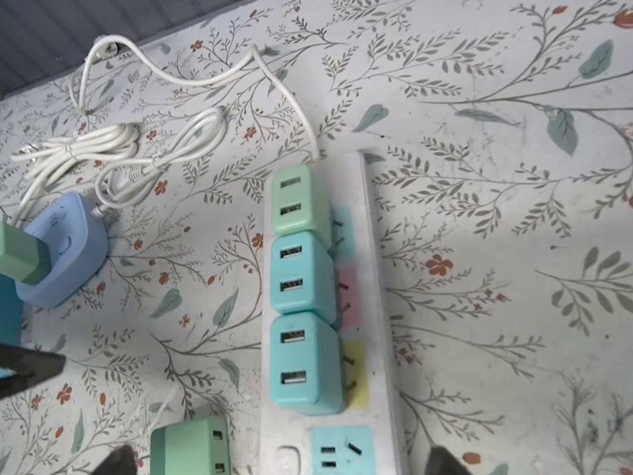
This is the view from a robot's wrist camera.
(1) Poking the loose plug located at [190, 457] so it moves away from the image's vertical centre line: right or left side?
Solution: right
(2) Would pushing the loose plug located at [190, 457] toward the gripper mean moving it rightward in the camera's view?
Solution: yes
